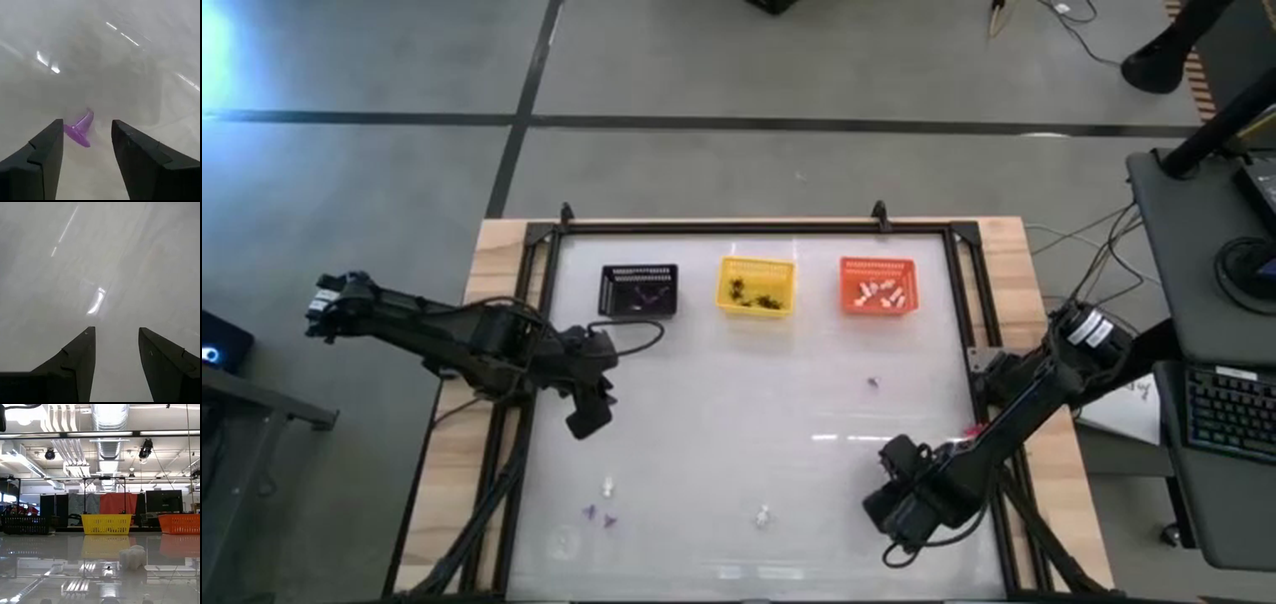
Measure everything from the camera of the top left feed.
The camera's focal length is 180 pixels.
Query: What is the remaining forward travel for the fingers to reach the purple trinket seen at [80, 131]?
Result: around 11 mm
